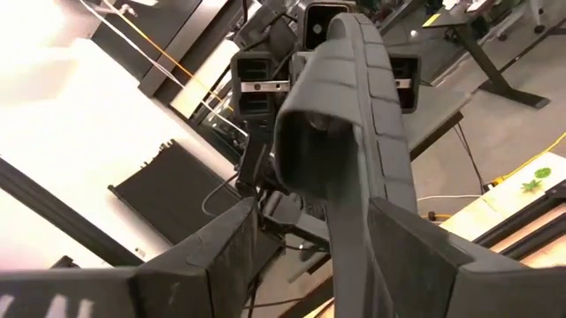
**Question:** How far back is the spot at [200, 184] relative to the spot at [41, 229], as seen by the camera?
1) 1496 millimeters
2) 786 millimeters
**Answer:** 2) 786 millimeters

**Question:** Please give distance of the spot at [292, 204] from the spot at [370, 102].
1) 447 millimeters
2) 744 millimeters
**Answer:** 1) 447 millimeters

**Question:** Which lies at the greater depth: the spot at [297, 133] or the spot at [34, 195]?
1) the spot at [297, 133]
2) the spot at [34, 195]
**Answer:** 2) the spot at [34, 195]

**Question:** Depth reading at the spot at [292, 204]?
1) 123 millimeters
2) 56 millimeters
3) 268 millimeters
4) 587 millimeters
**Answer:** 4) 587 millimeters

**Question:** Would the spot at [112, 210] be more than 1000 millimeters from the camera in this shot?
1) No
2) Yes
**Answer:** 2) Yes

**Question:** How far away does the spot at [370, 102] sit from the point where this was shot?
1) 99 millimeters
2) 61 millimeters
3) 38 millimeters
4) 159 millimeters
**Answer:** 4) 159 millimeters

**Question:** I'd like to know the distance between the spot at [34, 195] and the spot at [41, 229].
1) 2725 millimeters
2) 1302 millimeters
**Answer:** 1) 2725 millimeters

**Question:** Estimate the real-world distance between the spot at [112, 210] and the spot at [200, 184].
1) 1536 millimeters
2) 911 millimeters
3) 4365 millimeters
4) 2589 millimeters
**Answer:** 2) 911 millimeters

